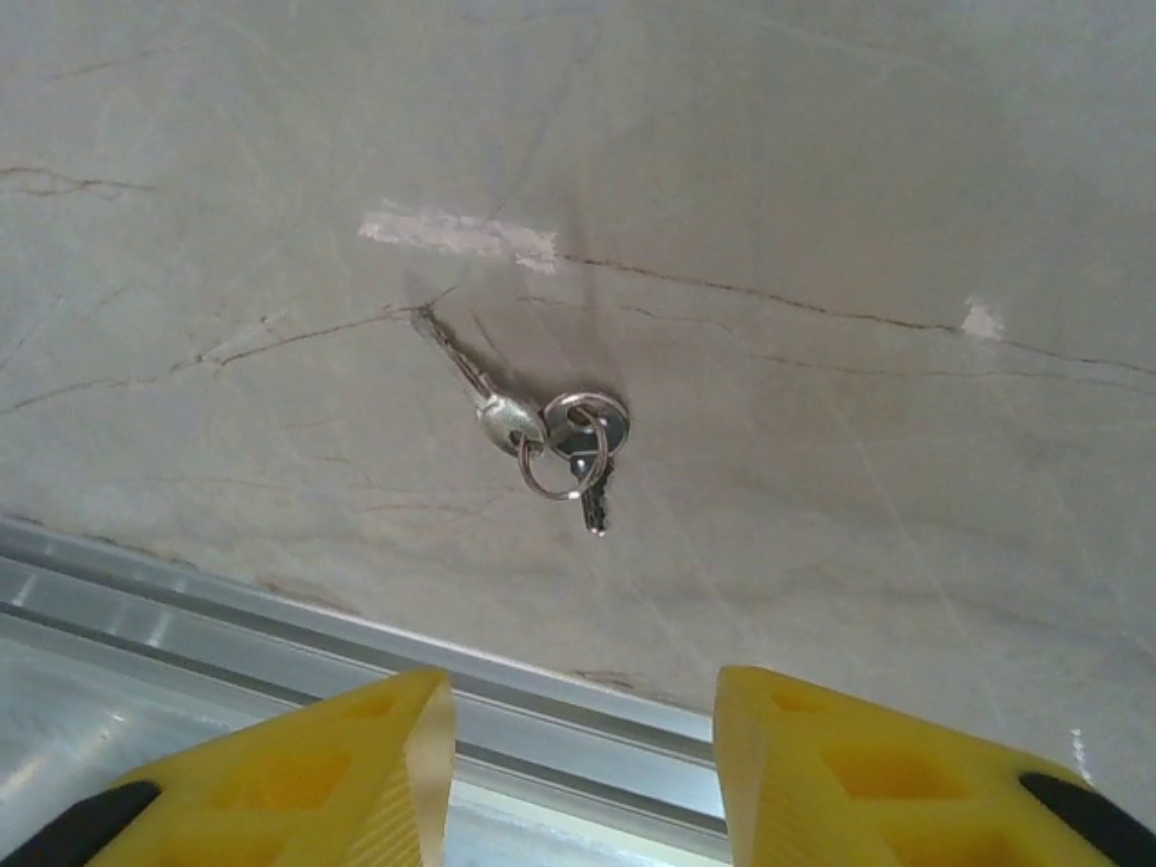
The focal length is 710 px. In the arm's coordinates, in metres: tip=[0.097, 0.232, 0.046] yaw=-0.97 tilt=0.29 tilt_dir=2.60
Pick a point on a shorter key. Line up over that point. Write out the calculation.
Shorter key: pixel (593, 501)
Where the gripper would land: (639, 514)
Gap right in the picture ≈ -0.008 m
Gap up in the picture ≈ 0.002 m
Picture right, in the arm's axes = (cos(yaw), sin(yaw)) = (cos(-0.97), sin(-0.97)) = (0.565, -0.825)
Picture up, in the arm's axes = (-sin(yaw), cos(yaw)) = (0.825, 0.565)
Move = gap right × picture right + gap up × picture up = -0.008 × (0.565, -0.825) + 0.002 × (0.825, 0.565) = (-0.003, 0.008) m
Target = tip + move = (0.097, 0.232) + (-0.003, 0.008) = (0.094, 0.240) m
Length of the move = √((-0.003)² + 0.008²) = 0.009 m
Already lined up (within 0.02 m)? 0.009 < 0.02, so yes
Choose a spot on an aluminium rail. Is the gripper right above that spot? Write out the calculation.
Aluminium rail: pixel (271, 624)
Where the gripper would land: (639, 514)
Gap right in the picture ≈ -0.093 m
Gap up in the picture ≈ -0.055 m
Picture right, in the arm's axes = (cos(yaw), sin(yaw)) = (cos(-0.97), sin(-0.97)) = (0.565, -0.825)
Picture up, in the arm's axes = (-sin(yaw), cos(yaw)) = (0.825, 0.565)
Move = gap right × picture right + gap up × picture up = -0.093 × (0.565, -0.825) + (-0.055) × (0.825, 0.565) = (-0.098, 0.046) m
Target = tip + move = (0.097, 0.232) + (-0.098, 0.046) = (-0.001, 0.278) m
Length of the move = √((-0.098)² + 0.046²) = 0.108 m
Lined up (within 0.02 m)? 0.108 ≥ 0.02, so no
